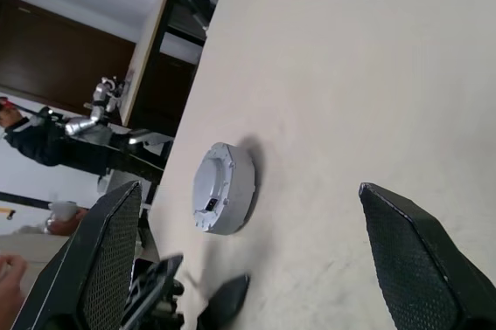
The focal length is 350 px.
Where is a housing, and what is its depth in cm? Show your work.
Location: (224, 187)
Opposite edges: (214, 233), (232, 145)
Size in pixels = √((232 − 214)² + (233 − 145)²) = 90 px
Actual size ≈ 8.7 cm
Depth = focal length × actual size / size in pixels = 350 × 8.7 / 90 = 33.8 cm
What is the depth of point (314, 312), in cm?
21.0
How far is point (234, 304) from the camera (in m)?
0.288
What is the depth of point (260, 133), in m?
0.347
